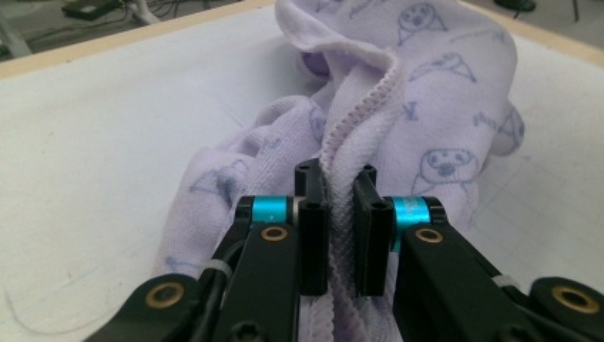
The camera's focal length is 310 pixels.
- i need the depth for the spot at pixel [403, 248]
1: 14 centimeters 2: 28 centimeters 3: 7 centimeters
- 3
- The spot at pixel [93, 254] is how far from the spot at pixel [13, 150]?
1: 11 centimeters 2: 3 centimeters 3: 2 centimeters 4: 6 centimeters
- 1
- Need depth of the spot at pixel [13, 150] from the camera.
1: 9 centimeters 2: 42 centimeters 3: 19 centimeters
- 3
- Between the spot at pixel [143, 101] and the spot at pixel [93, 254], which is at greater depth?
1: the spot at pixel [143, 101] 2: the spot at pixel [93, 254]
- 1
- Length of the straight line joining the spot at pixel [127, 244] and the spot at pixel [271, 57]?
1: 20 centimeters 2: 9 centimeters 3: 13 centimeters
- 1
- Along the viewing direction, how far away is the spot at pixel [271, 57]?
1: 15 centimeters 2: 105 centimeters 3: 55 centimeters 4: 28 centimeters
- 4
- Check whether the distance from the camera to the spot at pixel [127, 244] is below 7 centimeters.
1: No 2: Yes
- 1
